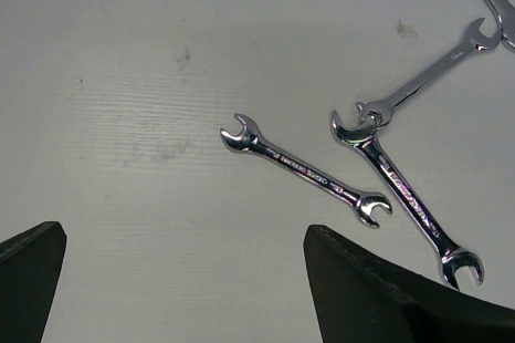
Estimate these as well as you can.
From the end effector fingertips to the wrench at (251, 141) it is 0.23 m.
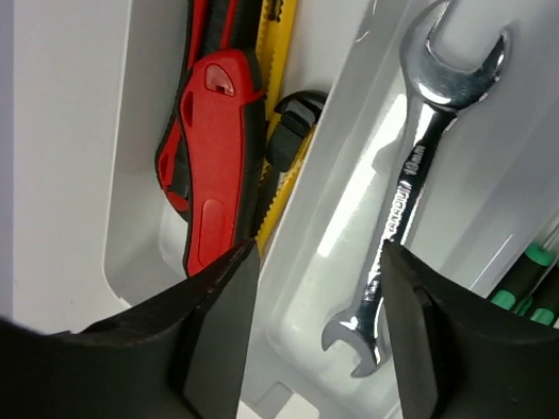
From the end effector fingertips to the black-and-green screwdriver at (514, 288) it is 0.08 m.
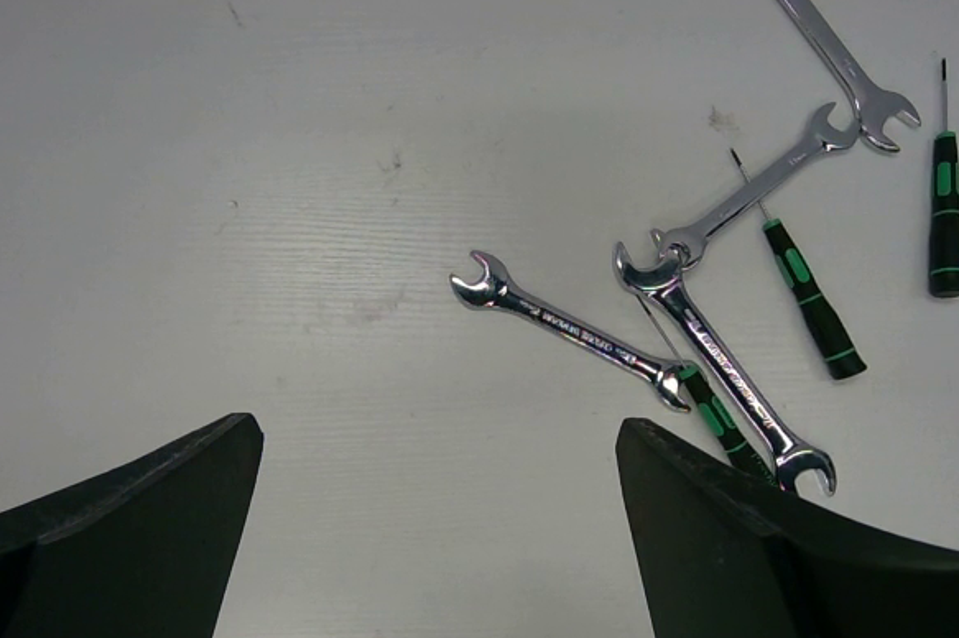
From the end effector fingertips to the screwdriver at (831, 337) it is 0.30 m.
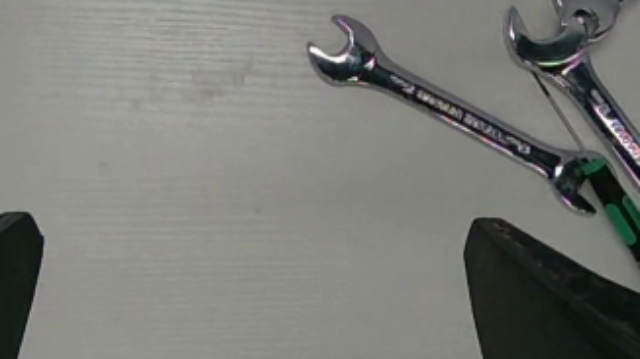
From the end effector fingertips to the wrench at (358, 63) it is 0.22 m.
